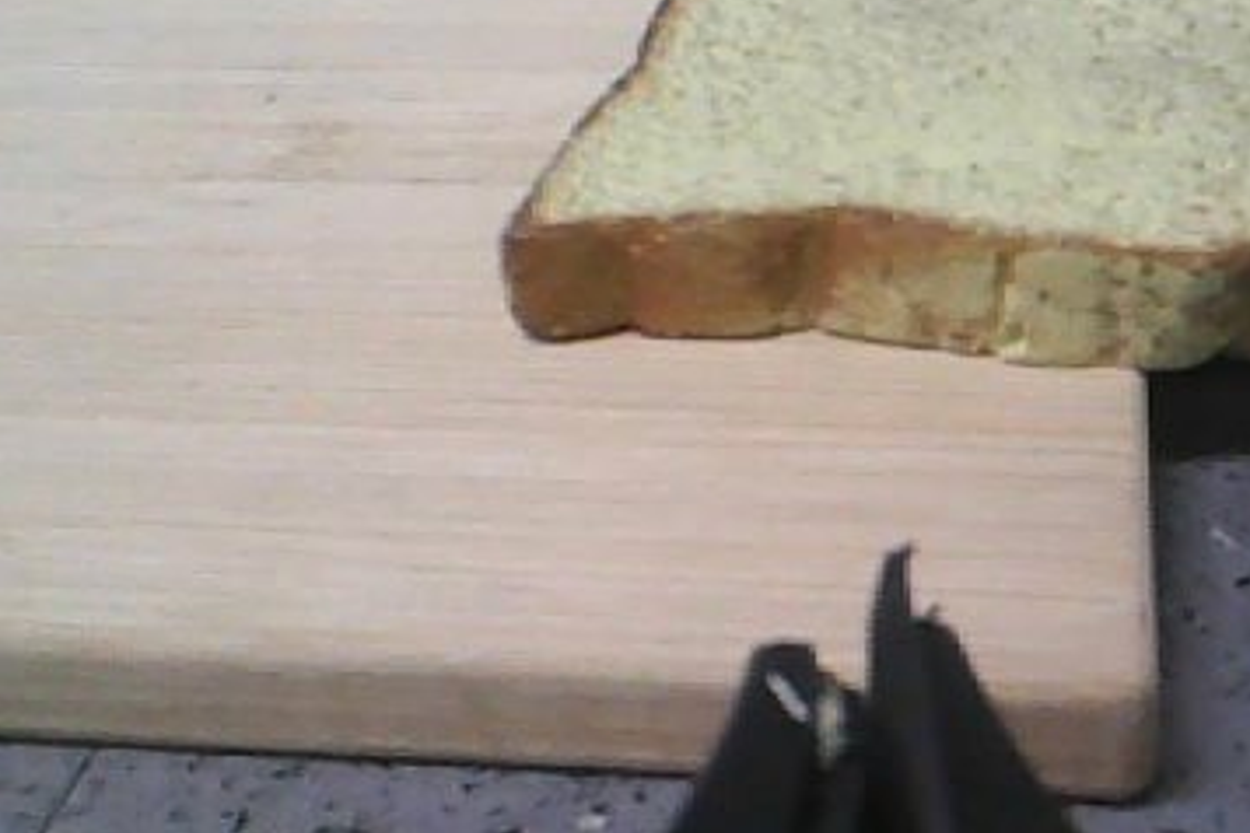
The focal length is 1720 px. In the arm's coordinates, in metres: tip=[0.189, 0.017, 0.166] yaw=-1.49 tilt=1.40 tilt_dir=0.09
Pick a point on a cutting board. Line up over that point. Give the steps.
Cutting board: at (141, 421)
Going straight down, the gripper lands: below the image
Gap right in the image ≈ -0.098 m
Gap up in the image ≈ 0.109 m
Image right, in the arm's axes = (cos(yaw), sin(yaw)) = (cos(-1.49), sin(-1.49)) = (0.081, -0.997)
Image up, in the arm's axes = (-sin(yaw), cos(yaw)) = (0.997, 0.081)
Move = gap right * image right + gap up * image up = -0.098 * (0.081, -0.997) + 0.109 * (0.997, 0.081) = (0.101, 0.107) m
Goal = tip + move = (0.189, 0.017) + (0.101, 0.107) = (0.290, 0.124) m
Distance to move = sqrt(0.101^2 + 0.107^2) = 0.147 m
Lined up before the move (within 0.02 m)? 0.147 >= 0.02, so no
